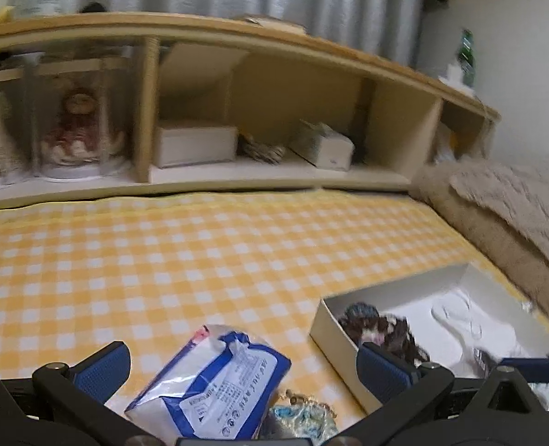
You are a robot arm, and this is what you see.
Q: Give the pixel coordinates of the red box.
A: I don't see the red box anywhere in the frame.
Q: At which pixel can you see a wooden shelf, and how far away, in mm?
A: column 197, row 177, 605 mm
